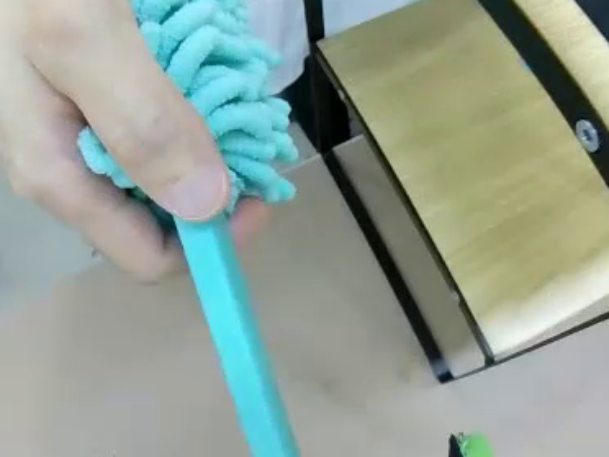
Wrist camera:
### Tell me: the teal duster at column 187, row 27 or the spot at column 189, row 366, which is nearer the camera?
teal duster at column 187, row 27

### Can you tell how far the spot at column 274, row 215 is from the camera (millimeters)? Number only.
475

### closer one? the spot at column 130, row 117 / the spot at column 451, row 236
spot at column 130, row 117

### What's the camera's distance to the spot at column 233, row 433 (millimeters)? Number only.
424

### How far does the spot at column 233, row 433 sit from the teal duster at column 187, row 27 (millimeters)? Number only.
351

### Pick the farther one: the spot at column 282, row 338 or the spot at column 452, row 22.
spot at column 282, row 338

